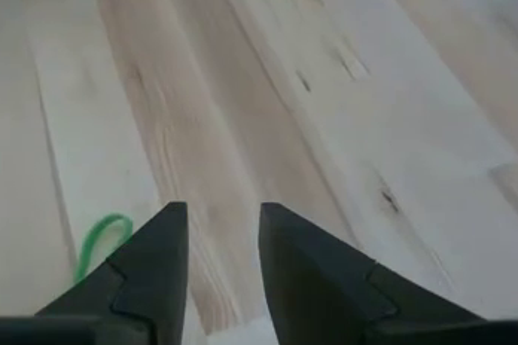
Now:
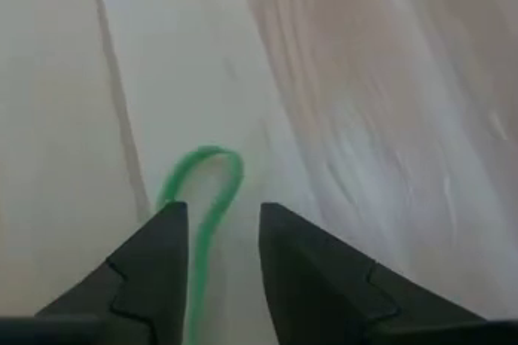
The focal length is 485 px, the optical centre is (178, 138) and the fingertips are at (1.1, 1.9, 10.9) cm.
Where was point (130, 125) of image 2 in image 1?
[64, 204]
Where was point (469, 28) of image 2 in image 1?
[263, 146]
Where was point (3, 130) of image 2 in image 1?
out of view
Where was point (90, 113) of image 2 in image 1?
[38, 198]
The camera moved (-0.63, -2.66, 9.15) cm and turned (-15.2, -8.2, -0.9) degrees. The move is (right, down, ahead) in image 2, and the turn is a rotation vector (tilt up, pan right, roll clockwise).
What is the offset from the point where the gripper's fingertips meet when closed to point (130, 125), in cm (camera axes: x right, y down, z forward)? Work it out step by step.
Same point in image 1: (64, 204)
Lens distortion: small
Without the rotation = (64, 204) rotated by (15.2, 8.2, 0.9) degrees = (136, 73)
Parallax in y = 73 − 125 = -52 px
Pixels from centre = 73 − 138 = -65 px
Depth = (focal length × move down − pixels from centre × move ahead) / parallax = (485 × (-2.66) − (-65) × 9.15) / (-52) = (-1290.1 − (-594.75)) / (-52) = -695.35 / (-52) = 13.4 cm
Right of the camera = (x − centre x) × depth / focal length = (130 − 178) × 13.4 / 485 = -1.3 cm
Down from the camera = (y − centre y) × depth / focal length = (125 − 138) × 13.4 / 485 = -0.4 cm
From the fingertips = (right, down, depth) − fingertips = (-1.3, -0.4, 13.4) − (1.1, 1.9, 10.9) = (-2.4, -2.3, 2.5) cm
Would closing now pinch that exact spot? no
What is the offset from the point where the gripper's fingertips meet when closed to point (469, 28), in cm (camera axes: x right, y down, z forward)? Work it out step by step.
Same point in image 1: (263, 146)
Lens distortion: small
Without the rotation = (263, 146) rotated by (15.2, 8.2, 0.9) degrees = (342, 14)
Parallax in x = 342 − 469 = -127 px
Pixels from centre = 342 − 178 = 164 px
Depth = (focal length × move right − pixels from centre × move ahead) / parallax = (485 × (-0.63) − 164 × 9.15) / (-127) = (-305.55 − 1500.6) / (-127) = -1806.15 / (-127) = 14.2 cm
Right of the camera = (x − centre x) × depth / focal length = (469 − 178) × 14.2 / 485 = 8.5 cm
Down from the camera = (y − centre y) × depth / focal length = (28 − 138) × 14.2 / 485 = -3.2 cm
From the fingertips = (right, down, depth) − fingertips = (8.5, -3.2, 14.2) − (1.1, 1.9, 10.9) = (7.4, -5.1, 3.3) cm
Would closing now pinch that exact spot? no
